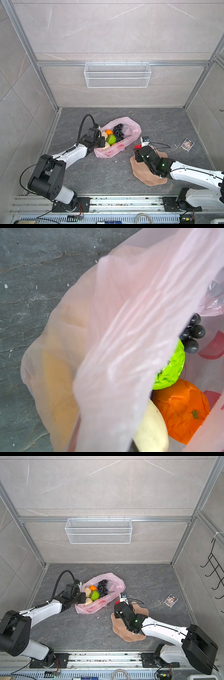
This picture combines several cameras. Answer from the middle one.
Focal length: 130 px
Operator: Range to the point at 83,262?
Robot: 7.3 inches.
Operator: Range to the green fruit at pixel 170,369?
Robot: 5.0 inches.
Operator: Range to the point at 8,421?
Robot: 5.3 inches.
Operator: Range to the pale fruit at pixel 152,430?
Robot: 4.3 inches.
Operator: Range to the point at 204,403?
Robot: 5.7 inches.
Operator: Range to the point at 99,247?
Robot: 7.7 inches.
